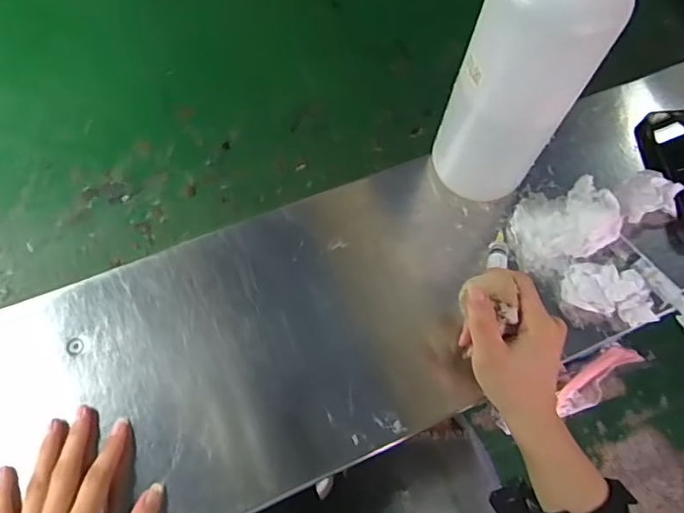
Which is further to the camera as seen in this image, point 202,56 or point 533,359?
point 202,56

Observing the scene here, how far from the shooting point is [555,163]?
0.57 meters

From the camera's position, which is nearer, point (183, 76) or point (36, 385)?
point (36, 385)

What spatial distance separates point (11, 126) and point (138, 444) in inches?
14.71

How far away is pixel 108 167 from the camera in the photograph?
21.61 inches

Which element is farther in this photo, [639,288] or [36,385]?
[639,288]

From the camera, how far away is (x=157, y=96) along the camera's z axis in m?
0.61

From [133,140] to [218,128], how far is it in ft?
0.29

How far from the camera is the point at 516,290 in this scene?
41.7 centimetres

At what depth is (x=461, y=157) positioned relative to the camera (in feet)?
1.62

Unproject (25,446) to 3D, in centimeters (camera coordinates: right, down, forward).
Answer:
(-24.6, 14.8, 41.5)

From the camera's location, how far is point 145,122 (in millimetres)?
583

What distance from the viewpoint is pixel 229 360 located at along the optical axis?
17.86 inches

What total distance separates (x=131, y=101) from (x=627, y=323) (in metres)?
0.55

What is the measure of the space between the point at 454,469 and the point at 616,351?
0.45m

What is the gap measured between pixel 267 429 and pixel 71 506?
0.484ft

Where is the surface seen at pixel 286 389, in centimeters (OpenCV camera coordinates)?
(-4.7, 11.1, 45.0)

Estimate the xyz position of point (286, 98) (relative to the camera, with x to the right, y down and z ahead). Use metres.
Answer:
(-0.063, -0.178, 0.617)

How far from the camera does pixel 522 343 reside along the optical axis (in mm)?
406

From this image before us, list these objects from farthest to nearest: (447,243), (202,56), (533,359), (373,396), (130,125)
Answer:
(202,56) → (130,125) → (447,243) → (373,396) → (533,359)

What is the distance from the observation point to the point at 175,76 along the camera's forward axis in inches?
24.46

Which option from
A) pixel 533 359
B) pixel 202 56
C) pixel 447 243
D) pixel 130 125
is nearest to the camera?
pixel 533 359

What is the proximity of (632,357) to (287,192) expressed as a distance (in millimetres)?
601
